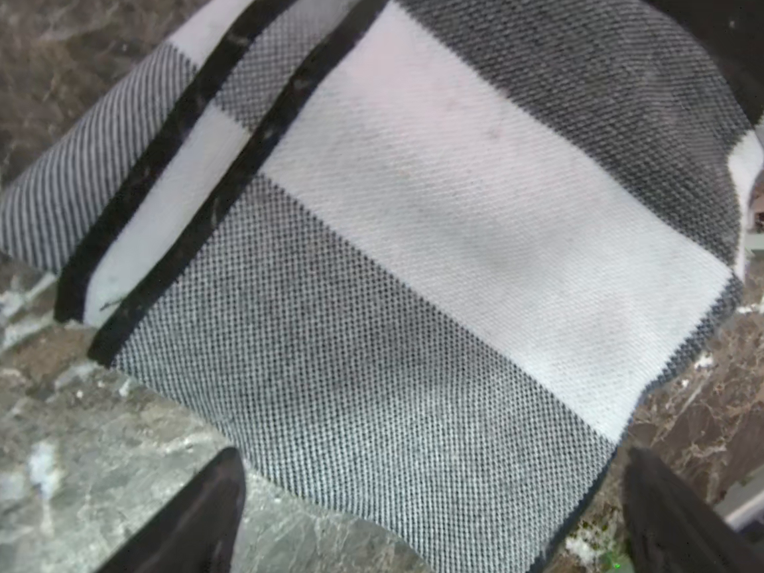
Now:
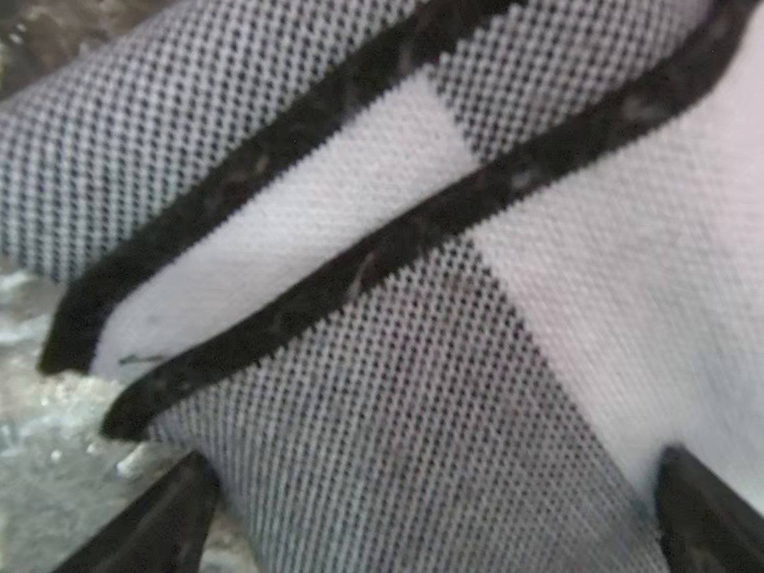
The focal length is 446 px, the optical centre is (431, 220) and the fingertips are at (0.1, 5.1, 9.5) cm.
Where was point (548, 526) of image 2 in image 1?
[360, 318]
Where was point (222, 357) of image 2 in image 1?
[156, 281]
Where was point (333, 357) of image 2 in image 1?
[216, 262]
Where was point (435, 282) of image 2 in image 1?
[253, 202]
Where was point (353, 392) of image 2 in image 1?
[231, 277]
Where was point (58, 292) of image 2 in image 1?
[57, 279]
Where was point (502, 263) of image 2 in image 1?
[281, 180]
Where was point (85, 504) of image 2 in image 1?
[105, 421]
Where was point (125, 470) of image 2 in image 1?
[124, 393]
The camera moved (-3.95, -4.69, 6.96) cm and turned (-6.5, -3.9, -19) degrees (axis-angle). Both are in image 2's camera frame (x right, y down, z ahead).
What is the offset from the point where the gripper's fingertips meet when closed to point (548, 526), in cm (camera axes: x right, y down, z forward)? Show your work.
In image 1: (360, 318)
Lens distortion: small
Corrected for the turn = (360, 318) rotated by (6.5, 3.9, 19) degrees = (372, 244)
Parallax in y = 244 - 526 = -282 px
Pixels from centre = 244 - 220 = 24 px
Depth = (focal length * move down - pixels from centre * move ahead) / parallax = (446 * (-4.69) - 24 * 6.96) / (-282) = (-2091.74 - 167.04) / (-282) = -2258.78 / (-282) = 8.0 cm
Right of the camera ~ 2.1 cm
Down from the camera ~ 5.1 cm
From the fingertips = (right, down, depth) - fingertips = (2.1, 5.1, 8.0) - (0.1, 5.1, 9.5) = (2.0, 0.0, -1.5) cm
If I closed now, would that point be between the fingertips? maybe
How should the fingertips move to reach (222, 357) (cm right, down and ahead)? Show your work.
In image 1: (156, 281)
Lens distortion: small
Corrected for the turn = (156, 281) rotated by (6.5, 3.9, 19) degrees = (199, 145)
Parallax in y = 145 - 357 = -212 px
Pixels from centre = 145 - 220 = -75 px
Depth = (focal length * move down - pixels from centre * move ahead) / parallax = (446 * (-4.69) - (-75) * 6.96) / (-212) = (-2091.74 - (-522)) / (-212) = -1569.74 / (-212) = 7.4 cm
Right of the camera ~ -3.5 cm
Down from the camera ~ 2.1 cm
From the fingertips = (right, down, depth) - fingertips = (-3.5, 2.1, 7.4) - (0.1, 5.1, 9.5) = (-3.6, -3.0, -2.1) cm
If I closed now, would that point be between the fingertips? no
